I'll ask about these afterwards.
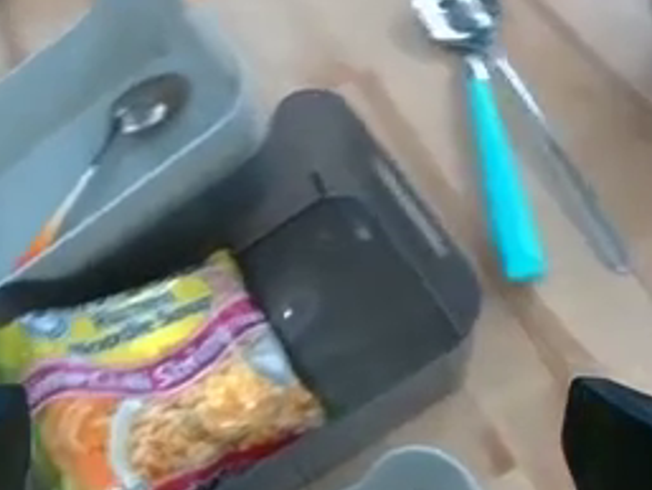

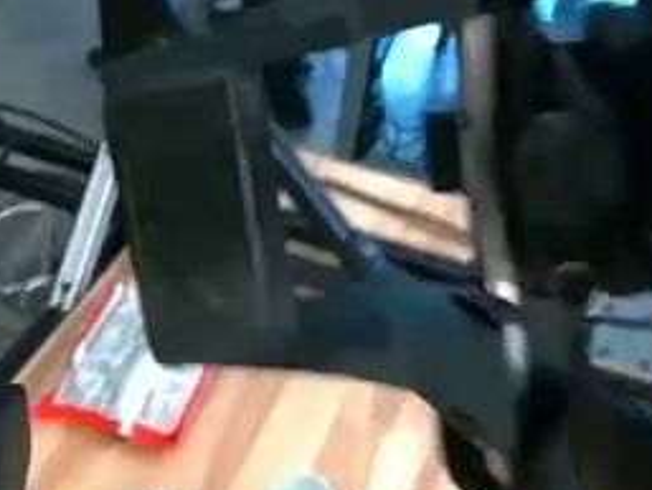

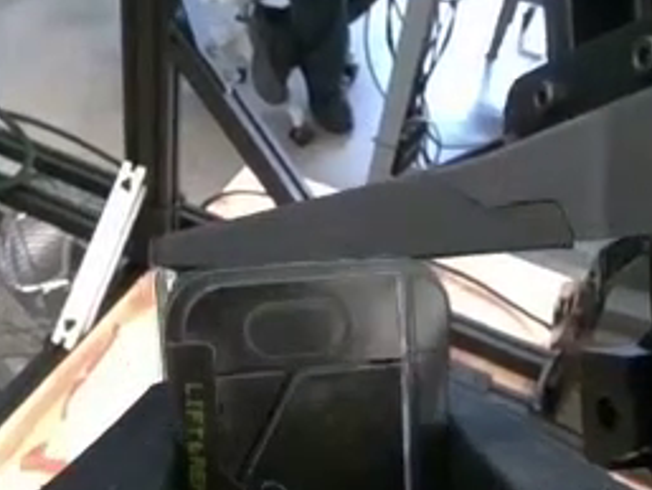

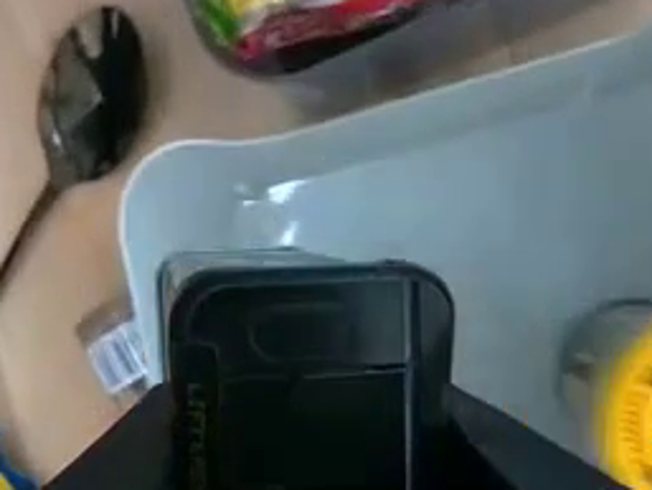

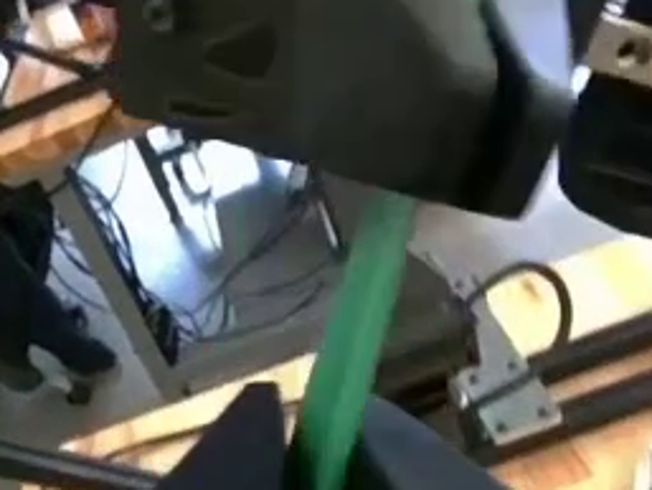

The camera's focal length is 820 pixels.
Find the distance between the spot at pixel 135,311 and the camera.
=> Around 1675 millimetres
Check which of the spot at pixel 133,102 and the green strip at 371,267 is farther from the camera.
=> The spot at pixel 133,102
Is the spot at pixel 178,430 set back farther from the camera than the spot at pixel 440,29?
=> Yes
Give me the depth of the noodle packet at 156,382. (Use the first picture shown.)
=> Around 346 millimetres
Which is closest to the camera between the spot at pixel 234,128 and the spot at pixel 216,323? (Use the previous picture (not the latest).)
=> The spot at pixel 216,323
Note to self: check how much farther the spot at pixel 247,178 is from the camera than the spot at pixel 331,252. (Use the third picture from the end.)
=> Around 700 millimetres
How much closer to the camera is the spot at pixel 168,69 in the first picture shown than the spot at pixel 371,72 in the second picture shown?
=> 1290 millimetres
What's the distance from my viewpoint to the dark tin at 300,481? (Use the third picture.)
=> Around 87 millimetres
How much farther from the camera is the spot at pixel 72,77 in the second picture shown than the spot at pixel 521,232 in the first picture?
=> 2183 millimetres
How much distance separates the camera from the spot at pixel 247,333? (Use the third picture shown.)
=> Around 86 millimetres
